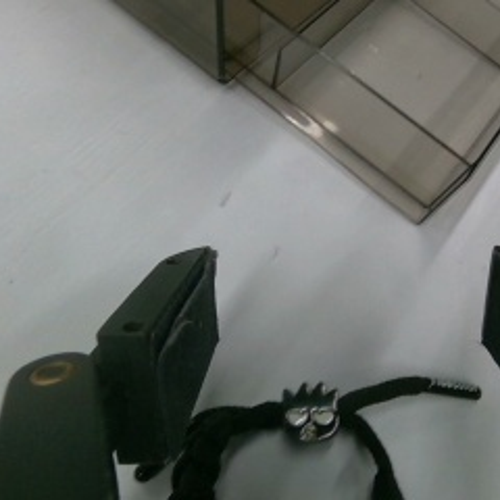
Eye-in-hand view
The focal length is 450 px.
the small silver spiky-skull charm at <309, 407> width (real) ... 1.3 centimetres
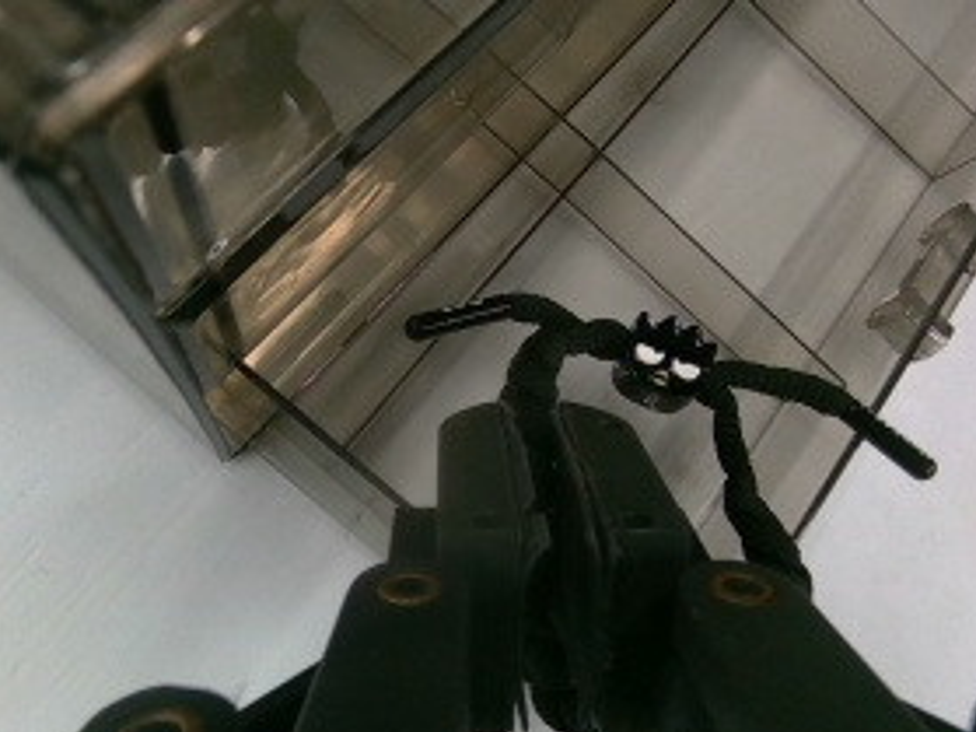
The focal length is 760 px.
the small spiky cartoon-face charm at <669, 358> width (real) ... 1.0 centimetres
